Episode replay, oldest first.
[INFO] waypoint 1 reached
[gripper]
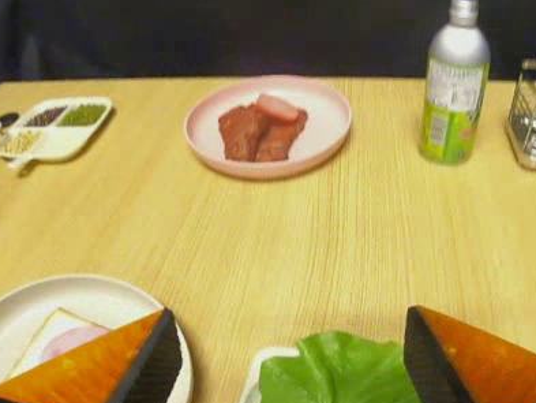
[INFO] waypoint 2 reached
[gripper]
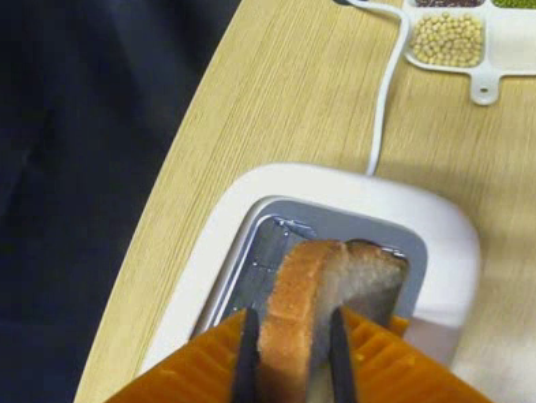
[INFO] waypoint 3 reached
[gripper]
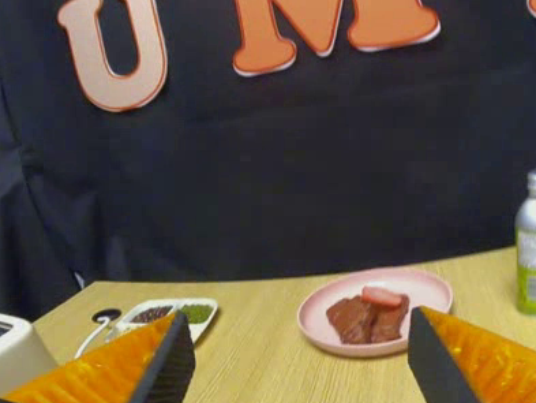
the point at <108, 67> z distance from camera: 909 millimetres
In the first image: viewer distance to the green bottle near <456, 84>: 378 millimetres
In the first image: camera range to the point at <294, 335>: 333 millimetres
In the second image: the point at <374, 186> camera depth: 178 millimetres
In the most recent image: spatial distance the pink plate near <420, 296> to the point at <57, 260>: 955 millimetres
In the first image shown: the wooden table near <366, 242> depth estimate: 397 millimetres
